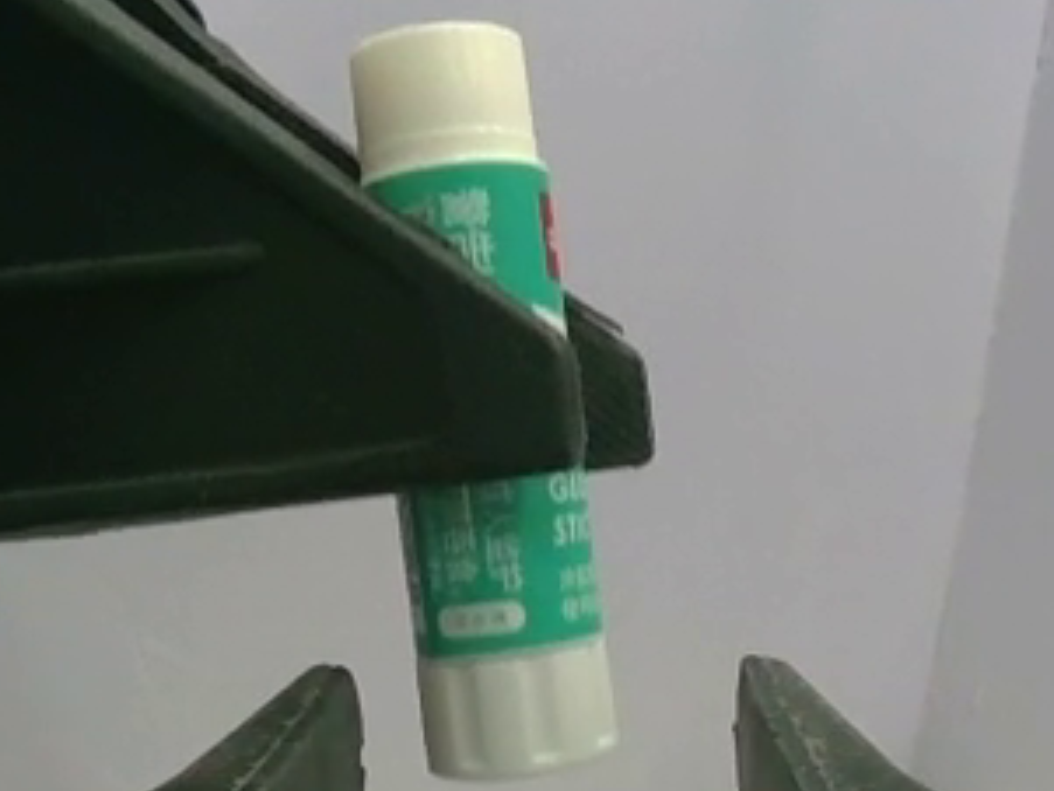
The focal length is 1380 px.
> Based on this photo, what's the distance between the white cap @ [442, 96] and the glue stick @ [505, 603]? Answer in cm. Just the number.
4.9
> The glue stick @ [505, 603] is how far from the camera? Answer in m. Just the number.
0.132
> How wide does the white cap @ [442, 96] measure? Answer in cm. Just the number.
1.7
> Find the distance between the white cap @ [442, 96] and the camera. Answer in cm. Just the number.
13.2
